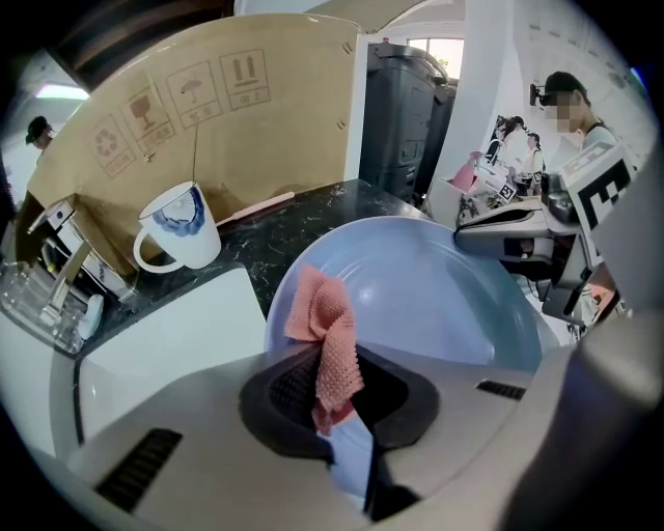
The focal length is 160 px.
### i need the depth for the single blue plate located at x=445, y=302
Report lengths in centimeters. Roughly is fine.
about 15 cm

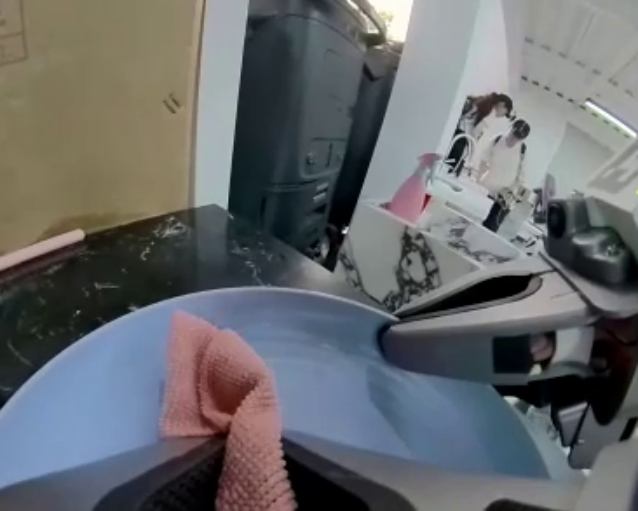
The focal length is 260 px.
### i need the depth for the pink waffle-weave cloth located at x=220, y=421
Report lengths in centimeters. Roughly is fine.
about 9 cm

